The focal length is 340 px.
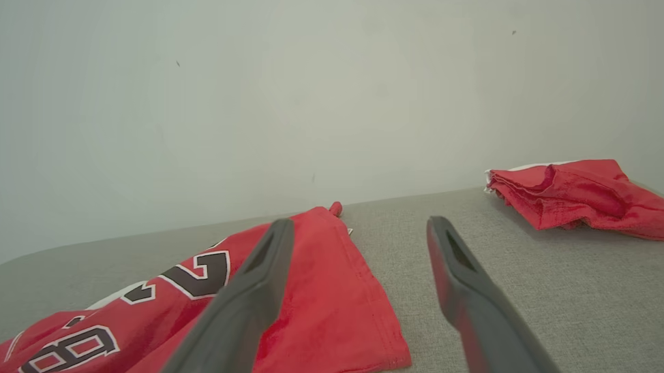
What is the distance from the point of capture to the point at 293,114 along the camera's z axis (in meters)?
0.647

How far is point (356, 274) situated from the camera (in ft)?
1.027

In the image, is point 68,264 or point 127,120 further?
point 127,120

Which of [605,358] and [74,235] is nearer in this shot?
[605,358]

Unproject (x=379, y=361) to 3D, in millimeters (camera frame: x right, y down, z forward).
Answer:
(32, 120, 218)

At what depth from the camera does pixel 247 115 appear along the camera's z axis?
0.658m

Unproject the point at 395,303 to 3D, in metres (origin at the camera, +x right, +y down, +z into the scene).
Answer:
(0.054, 0.100, 0.276)

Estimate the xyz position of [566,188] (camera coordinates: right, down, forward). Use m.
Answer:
(0.221, 0.001, 0.292)

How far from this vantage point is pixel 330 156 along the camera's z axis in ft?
2.179

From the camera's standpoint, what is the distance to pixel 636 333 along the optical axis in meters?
0.200

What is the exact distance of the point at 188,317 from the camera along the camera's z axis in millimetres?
267

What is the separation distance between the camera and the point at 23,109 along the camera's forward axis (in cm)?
71.1

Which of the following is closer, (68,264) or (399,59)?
(68,264)

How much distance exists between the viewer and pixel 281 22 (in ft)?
1.955

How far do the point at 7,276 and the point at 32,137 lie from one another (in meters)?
0.352

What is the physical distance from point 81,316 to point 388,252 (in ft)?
0.885

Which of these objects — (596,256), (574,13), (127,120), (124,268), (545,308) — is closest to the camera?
(545,308)

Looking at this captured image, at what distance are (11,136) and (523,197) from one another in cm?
94.1

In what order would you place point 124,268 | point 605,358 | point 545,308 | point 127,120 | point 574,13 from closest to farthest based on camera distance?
point 605,358
point 545,308
point 124,268
point 574,13
point 127,120

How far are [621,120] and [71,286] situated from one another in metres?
0.889

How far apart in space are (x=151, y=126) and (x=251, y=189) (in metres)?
0.215

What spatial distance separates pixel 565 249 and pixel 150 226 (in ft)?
2.552

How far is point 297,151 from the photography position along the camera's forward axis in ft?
2.195
